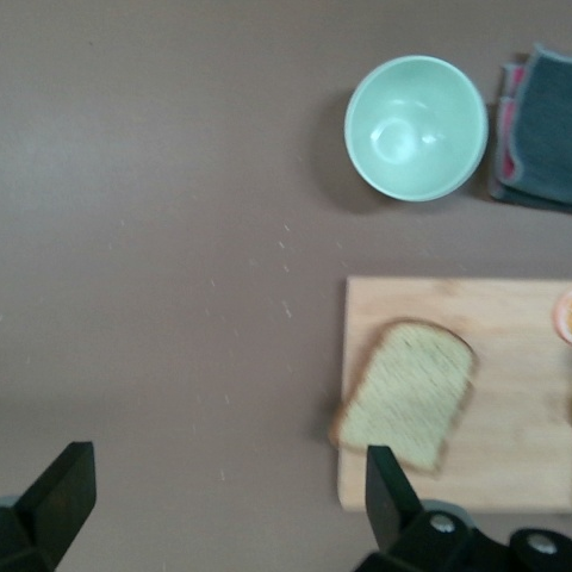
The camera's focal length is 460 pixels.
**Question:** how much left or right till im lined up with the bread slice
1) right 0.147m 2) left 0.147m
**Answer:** 1

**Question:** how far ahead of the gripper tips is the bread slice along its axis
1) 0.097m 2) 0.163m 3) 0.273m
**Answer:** 3

